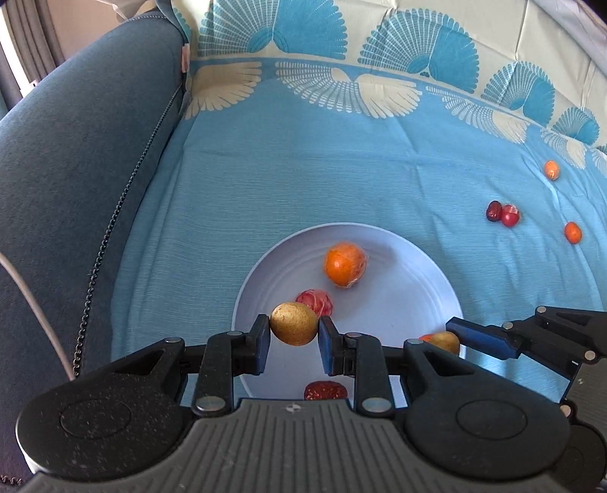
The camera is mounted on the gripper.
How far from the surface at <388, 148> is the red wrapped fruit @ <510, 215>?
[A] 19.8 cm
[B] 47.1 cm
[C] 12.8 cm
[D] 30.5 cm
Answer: A
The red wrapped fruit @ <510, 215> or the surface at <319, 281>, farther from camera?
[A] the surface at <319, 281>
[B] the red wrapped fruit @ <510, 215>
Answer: B
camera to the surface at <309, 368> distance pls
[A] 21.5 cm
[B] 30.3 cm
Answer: A
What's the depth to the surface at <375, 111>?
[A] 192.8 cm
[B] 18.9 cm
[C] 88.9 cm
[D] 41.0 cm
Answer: D
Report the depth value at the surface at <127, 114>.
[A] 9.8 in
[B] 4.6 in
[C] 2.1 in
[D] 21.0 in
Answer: A
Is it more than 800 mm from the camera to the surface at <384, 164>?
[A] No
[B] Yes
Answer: A
